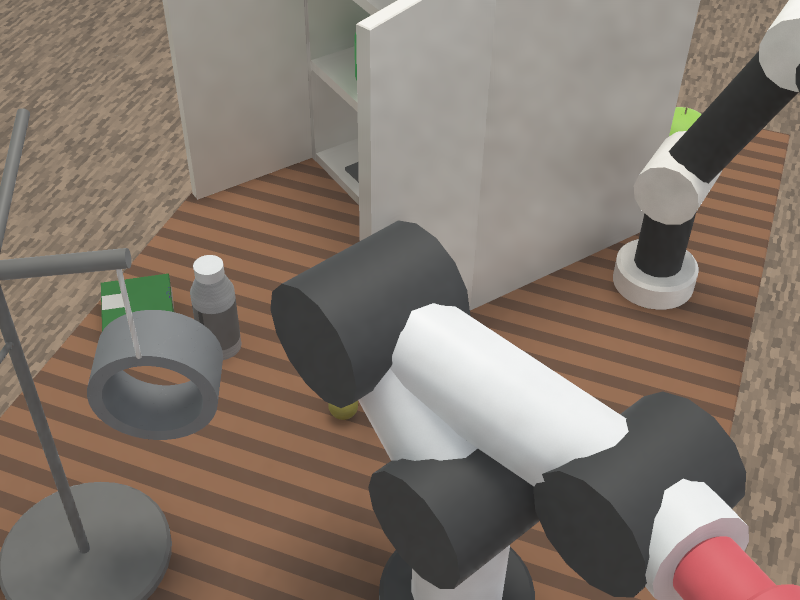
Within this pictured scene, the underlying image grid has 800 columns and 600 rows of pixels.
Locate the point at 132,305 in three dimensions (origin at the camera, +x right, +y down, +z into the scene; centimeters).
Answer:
(-29.0, 0.6, 114.4)

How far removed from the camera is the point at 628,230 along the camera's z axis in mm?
1273

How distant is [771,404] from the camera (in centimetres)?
216.1

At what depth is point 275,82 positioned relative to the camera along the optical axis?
127.8 centimetres

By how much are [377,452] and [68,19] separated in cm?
261.5

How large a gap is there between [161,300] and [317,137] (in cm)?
33.5

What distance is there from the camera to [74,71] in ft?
9.935

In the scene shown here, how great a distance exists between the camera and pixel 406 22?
0.824m

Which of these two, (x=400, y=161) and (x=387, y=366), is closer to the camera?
(x=387, y=366)

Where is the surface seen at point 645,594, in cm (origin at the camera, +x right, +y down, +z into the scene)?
(21.7, 26.0, 93.3)

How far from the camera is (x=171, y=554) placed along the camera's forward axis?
3.137 feet

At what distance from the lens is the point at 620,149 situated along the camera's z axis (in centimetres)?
116.3

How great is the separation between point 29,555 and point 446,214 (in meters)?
0.494

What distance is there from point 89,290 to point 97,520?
4.888 ft

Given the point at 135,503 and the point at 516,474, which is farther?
the point at 135,503

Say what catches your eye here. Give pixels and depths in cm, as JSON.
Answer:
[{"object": "bottle", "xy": [216, 303], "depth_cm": 107.2}]

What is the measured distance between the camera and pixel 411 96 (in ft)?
2.884

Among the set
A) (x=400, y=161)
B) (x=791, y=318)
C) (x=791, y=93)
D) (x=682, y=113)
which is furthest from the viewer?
(x=791, y=318)
